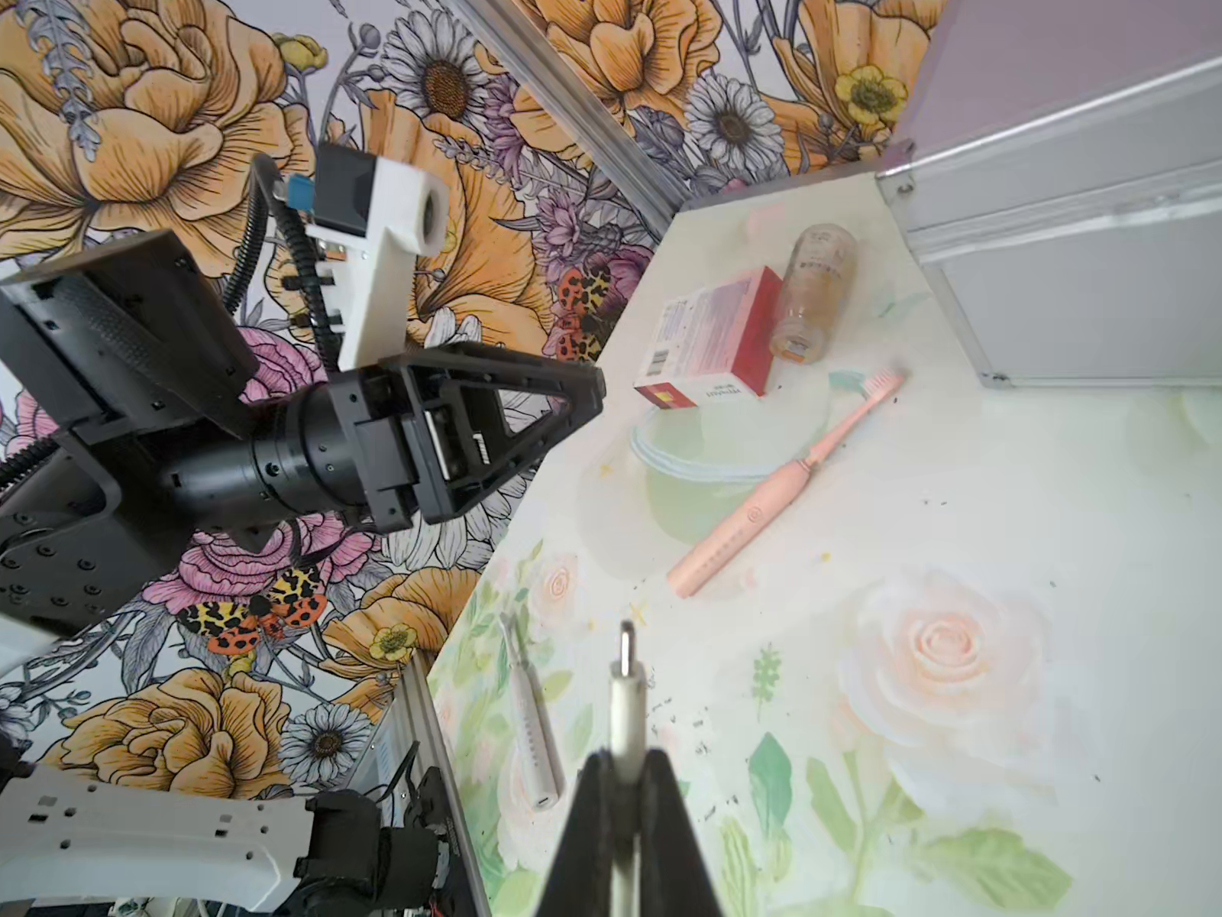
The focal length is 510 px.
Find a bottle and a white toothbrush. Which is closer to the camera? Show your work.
Bottle: pixel (824, 256), depth ~ 40.7 cm
White toothbrush: pixel (534, 756), depth ~ 46.5 cm
Depths: 40.7 < 46.5
Closer to the camera: bottle
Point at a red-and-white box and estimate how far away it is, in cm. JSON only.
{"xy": [707, 358], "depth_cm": 46.5}
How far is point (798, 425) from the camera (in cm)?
41.7
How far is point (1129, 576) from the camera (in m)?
0.24
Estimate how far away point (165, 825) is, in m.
0.37
